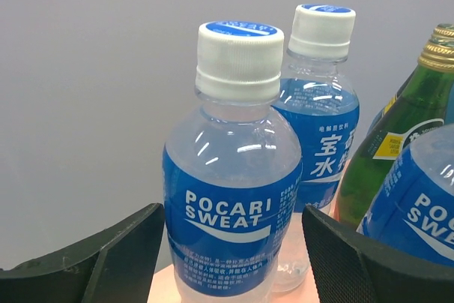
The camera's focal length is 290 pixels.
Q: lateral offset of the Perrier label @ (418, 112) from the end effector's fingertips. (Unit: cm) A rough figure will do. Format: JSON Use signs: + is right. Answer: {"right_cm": 13}
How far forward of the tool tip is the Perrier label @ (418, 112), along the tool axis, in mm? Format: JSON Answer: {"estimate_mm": 89}
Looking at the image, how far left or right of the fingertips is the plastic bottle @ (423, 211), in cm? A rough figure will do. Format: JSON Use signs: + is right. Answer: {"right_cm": 8}
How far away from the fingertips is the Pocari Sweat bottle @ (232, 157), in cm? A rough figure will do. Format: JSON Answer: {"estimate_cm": 5}
